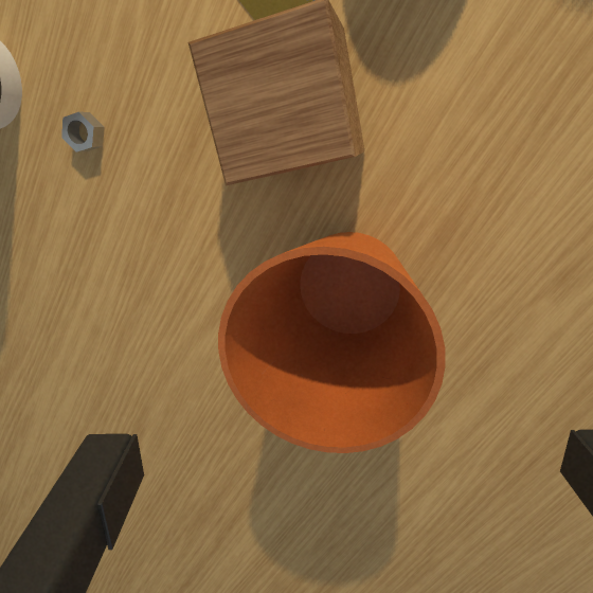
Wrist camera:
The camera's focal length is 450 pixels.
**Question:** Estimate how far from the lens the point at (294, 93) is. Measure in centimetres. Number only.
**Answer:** 17.9

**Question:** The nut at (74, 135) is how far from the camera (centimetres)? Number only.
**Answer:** 26.1

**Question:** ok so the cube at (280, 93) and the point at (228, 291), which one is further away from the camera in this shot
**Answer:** point at (228, 291)

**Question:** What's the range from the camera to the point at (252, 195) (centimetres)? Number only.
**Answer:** 25.6

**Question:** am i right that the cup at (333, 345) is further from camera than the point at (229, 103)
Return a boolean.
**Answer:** True

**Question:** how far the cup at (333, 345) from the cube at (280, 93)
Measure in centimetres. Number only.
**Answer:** 13.5

